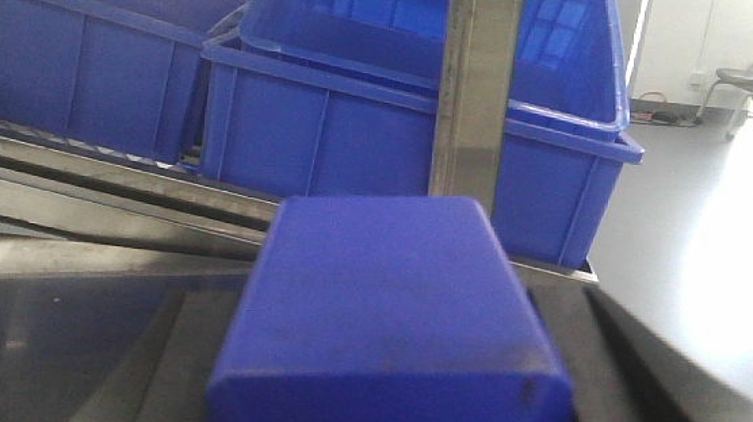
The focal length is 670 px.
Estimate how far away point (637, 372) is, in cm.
8.8
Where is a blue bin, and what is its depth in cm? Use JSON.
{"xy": [389, 367], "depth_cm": 7.3}
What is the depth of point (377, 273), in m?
0.10
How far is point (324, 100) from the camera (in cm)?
71.6
